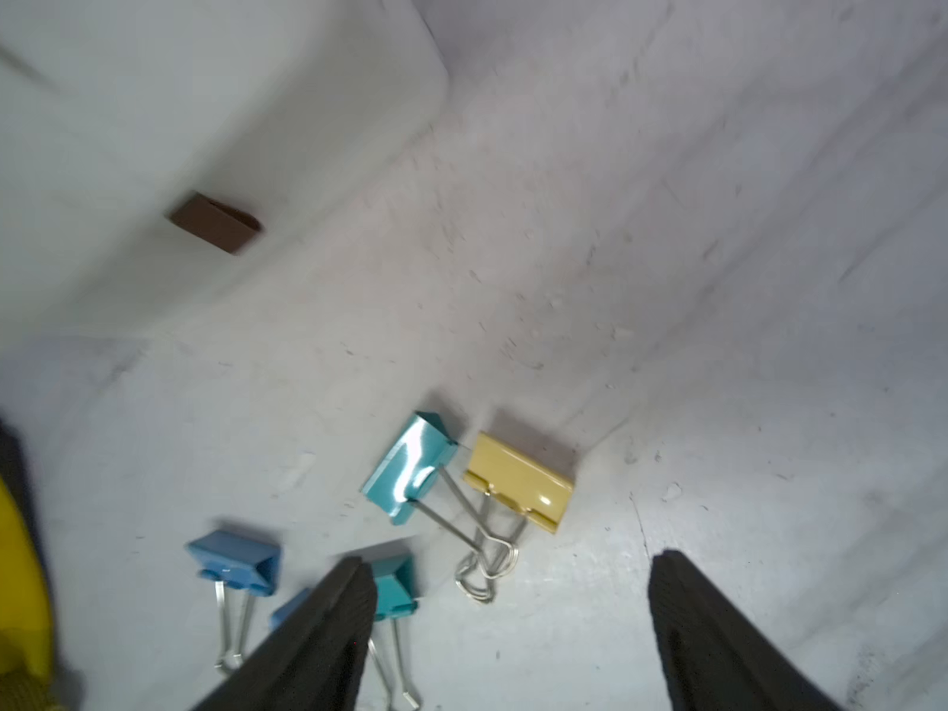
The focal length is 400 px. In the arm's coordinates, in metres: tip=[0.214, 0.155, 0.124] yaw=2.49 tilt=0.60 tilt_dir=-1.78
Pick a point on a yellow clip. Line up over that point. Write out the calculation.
Yellow clip: pixel (519, 481)
Where the gripper would land: (568, 479)
Error right in the image ≈ -0.024 m
Error up in the image ≈ -0.003 m
Image right, in the arm's axes = (cos(yaw), sin(yaw)) = (cos(2.49), sin(2.49)) = (-0.795, 0.606)
Image up, in the arm's axes = (-sin(yaw), cos(yaw)) = (-0.606, -0.795)
Move = error right × image right + error up × image up = -0.024 × (-0.795, 0.606) + (-0.003) × (-0.606, -0.795) = (0.021, -0.012) m
Target = tip + move = (0.214, 0.155) + (0.021, -0.012) = (0.235, 0.143) m
Length of the move = √(0.021² + (-0.012)²) = 0.024 m
Lined up already (within 0.02 m)? 0.024 ≥ 0.02, so no
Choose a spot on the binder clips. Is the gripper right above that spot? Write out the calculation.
Binder clips: pixel (409, 469)
Where the gripper would land: (568, 479)
Error right in the image ≈ -0.081 m
Error up in the image ≈ 0.000 m
Image right, in the arm's axes = (cos(yaw), sin(yaw)) = (cos(2.49), sin(2.49)) = (-0.795, 0.606)
Image up, in the arm's axes = (-sin(yaw), cos(yaw)) = (-0.606, -0.795)
Move = error right × image right + error up × image up = -0.081 × (-0.795, 0.606) + 0.000 × (-0.606, -0.795) = (0.064, -0.049) m
Target = tip + move = (0.214, 0.155) + (0.064, -0.049) = (0.278, 0.106) m
Length of the move = √(0.064² + (-0.049)²) = 0.081 m
Lined up (within 0.02 m)? 0.081 ≥ 0.02, so no
